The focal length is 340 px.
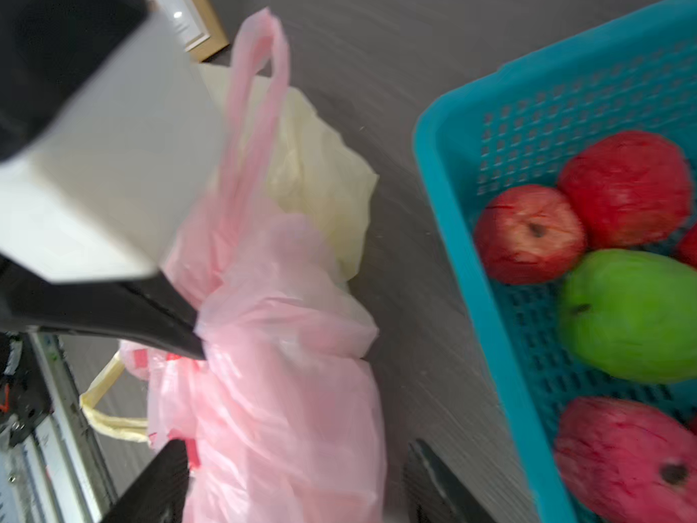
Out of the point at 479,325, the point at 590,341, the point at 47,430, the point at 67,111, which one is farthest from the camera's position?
the point at 47,430

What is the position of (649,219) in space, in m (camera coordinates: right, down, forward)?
(0.178, -0.024, 0.229)

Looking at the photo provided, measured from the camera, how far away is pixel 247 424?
129mm

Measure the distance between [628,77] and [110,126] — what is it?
0.948 ft

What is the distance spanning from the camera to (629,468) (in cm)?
19.2

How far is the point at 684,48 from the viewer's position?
224 millimetres

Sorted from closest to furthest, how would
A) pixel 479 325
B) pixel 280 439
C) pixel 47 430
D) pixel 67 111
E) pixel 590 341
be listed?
1. pixel 67 111
2. pixel 280 439
3. pixel 479 325
4. pixel 590 341
5. pixel 47 430

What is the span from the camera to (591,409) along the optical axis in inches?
8.31

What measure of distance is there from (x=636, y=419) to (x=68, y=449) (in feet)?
1.599

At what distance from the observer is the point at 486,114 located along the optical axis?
231 millimetres

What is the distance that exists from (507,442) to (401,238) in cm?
16.6

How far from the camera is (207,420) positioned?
13.1 centimetres

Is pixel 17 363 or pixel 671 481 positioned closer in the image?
pixel 671 481

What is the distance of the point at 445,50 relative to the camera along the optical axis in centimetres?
37.5

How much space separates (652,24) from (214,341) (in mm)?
276

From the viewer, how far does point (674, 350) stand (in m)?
0.196

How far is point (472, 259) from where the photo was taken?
19.6 centimetres

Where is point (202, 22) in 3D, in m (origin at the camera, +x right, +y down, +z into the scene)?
(-0.186, -0.282, 0.408)

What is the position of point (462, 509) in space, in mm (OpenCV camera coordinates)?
(24, 49, 76)

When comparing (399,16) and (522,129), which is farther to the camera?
(399,16)

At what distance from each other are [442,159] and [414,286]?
4.27 inches

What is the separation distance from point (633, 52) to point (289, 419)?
0.868ft

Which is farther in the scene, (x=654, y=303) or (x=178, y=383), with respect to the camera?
(x=654, y=303)
